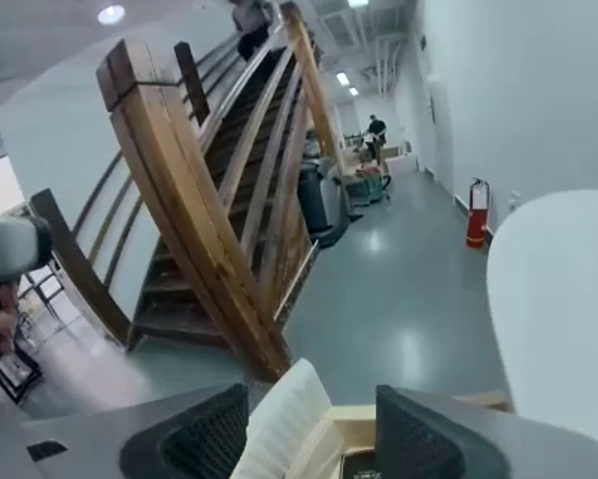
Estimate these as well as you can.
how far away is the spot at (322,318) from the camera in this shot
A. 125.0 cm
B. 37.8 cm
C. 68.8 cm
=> A
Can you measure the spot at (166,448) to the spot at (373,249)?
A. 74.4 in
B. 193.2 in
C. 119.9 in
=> A
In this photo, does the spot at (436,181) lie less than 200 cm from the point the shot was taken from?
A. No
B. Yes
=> A
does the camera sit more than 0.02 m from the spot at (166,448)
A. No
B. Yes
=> B
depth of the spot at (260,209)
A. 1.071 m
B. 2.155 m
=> A
